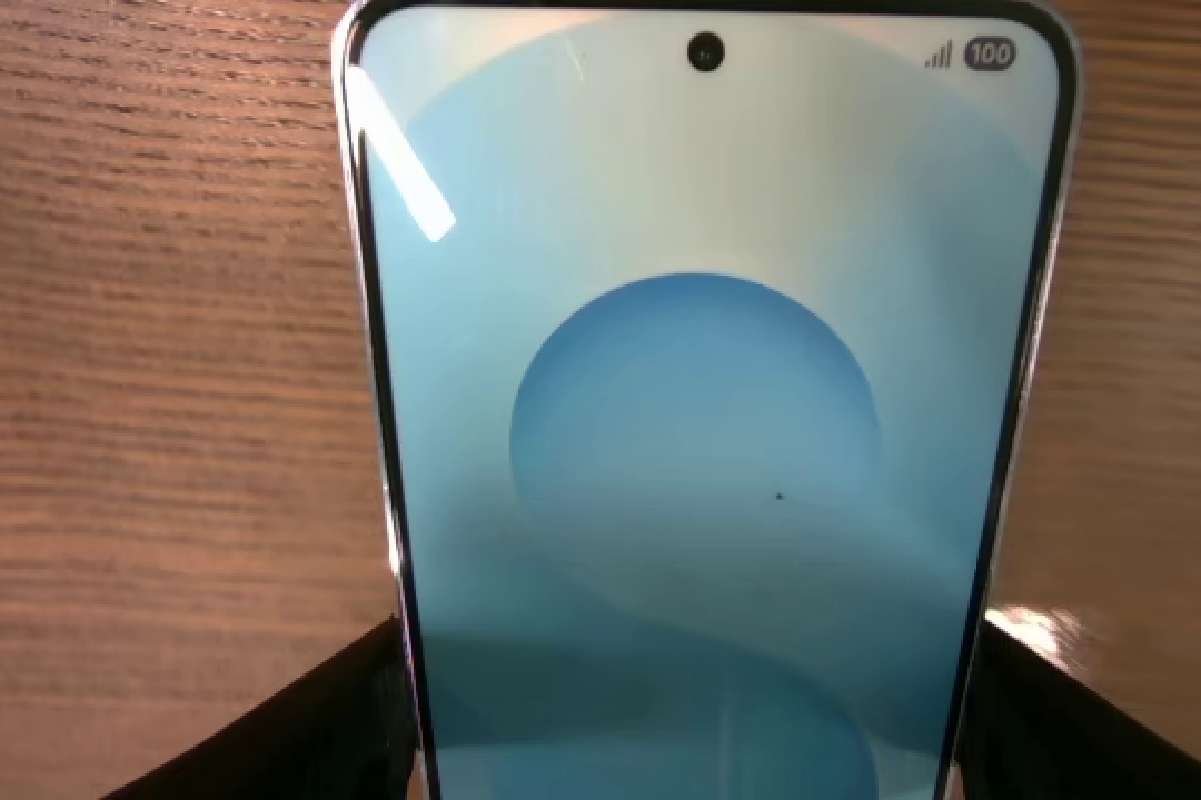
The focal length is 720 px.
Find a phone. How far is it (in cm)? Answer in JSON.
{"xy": [708, 201], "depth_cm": 7.4}
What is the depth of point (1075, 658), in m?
0.112
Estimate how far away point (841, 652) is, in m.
0.090
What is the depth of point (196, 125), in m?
0.084
